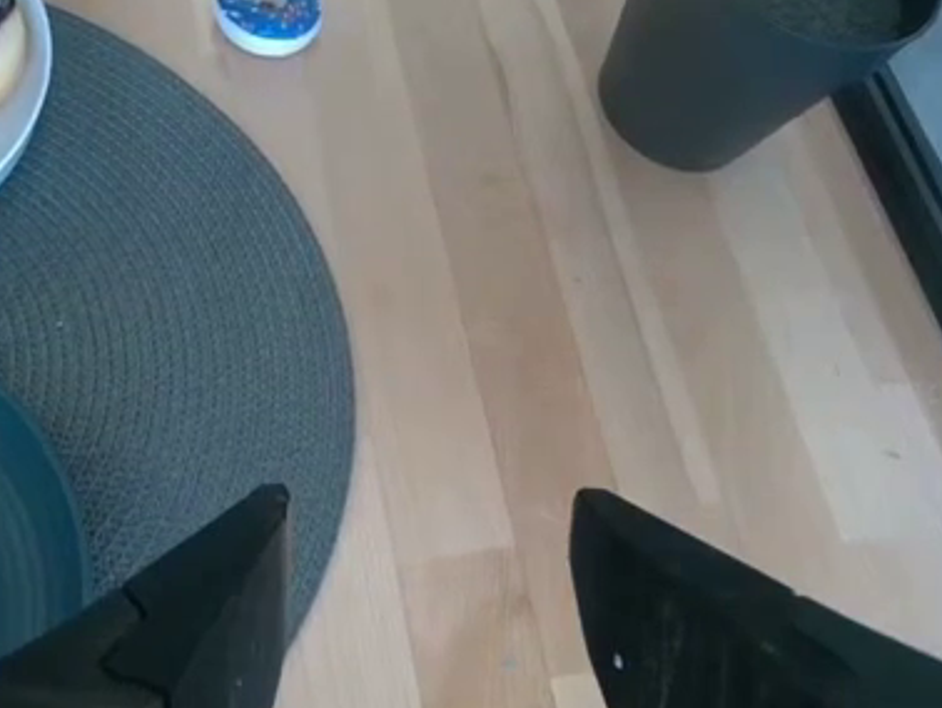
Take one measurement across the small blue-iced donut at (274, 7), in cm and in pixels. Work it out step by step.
Real size ≈ 4.6 cm
Opposite edges: (218, 7), (320, 7)
Apparent size = 320 - 218 = 102 px
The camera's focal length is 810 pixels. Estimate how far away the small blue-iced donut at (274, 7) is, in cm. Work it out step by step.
Depth = focal length × real size / apparent size = 810 × 4.6 / 102 = 36.5 cm
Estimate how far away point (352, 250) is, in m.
0.334
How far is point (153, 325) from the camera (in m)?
0.302
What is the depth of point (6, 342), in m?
0.287
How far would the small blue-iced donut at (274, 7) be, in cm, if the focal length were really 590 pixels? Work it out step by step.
Depth = focal length × real size / apparent size = 590 × 4.6 / 102 = 26.6 cm
